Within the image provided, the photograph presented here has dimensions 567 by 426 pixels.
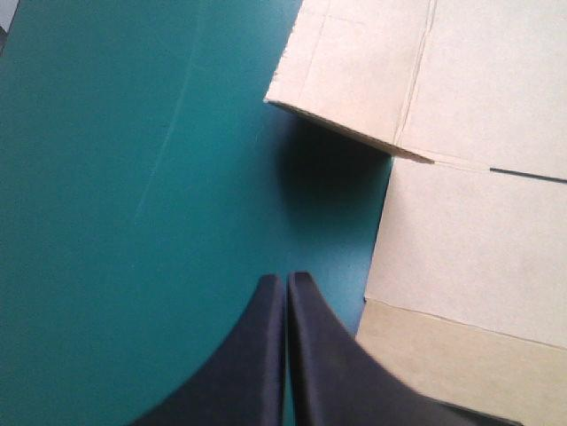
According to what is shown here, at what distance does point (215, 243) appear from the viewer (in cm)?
27.6

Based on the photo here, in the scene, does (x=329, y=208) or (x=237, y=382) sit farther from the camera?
(x=329, y=208)

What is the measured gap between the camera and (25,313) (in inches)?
10.89

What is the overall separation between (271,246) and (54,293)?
141 mm

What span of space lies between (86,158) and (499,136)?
0.284 metres

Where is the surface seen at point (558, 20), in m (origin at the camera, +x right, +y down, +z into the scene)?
(0.198, -0.121, 0.314)

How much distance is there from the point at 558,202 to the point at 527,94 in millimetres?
79

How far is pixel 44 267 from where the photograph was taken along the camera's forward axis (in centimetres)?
28.9

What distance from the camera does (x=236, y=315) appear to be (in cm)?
25.4

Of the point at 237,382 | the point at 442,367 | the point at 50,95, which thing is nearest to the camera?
the point at 237,382

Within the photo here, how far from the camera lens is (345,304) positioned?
0.248 meters

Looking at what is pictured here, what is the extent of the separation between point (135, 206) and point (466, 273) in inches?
8.35

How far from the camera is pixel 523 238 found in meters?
0.249

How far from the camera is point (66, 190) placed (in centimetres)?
31.3

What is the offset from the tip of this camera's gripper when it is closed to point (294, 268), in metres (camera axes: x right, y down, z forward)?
(0.007, 0.015, 0.142)

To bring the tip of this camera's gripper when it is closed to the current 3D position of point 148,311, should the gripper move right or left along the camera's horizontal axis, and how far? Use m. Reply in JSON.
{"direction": "left", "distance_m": 0.081}

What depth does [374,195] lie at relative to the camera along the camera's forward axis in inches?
10.84

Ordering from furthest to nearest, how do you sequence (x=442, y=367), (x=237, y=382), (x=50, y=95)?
(x=50, y=95) > (x=442, y=367) > (x=237, y=382)

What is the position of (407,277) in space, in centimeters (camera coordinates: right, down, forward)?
(7.2, 4.9, 24.9)

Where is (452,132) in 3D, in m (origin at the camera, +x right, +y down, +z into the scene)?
(0.112, -0.038, 0.287)

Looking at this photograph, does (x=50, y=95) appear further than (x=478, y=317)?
Yes

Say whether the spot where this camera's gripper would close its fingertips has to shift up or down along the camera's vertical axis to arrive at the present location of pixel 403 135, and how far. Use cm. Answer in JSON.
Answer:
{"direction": "up", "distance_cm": 6.8}

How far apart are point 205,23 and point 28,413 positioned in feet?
0.978

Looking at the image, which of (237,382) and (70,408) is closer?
(237,382)

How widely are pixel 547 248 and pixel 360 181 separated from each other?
0.359 feet

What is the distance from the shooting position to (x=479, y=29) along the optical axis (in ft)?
1.051

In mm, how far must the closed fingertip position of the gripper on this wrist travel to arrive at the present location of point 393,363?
137
